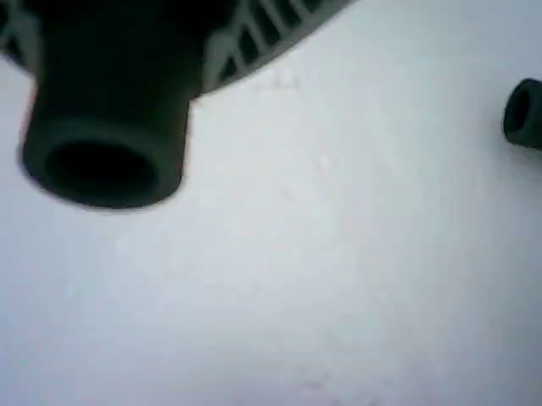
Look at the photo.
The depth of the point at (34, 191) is 0.22 meters.
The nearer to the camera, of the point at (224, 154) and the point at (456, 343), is the point at (224, 154).
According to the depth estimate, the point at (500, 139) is 0.20 meters from the camera.
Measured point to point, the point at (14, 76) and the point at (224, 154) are 0.11 meters apart.
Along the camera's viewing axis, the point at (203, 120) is 0.20 meters out.
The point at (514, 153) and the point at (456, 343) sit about 0.12 meters from each other.
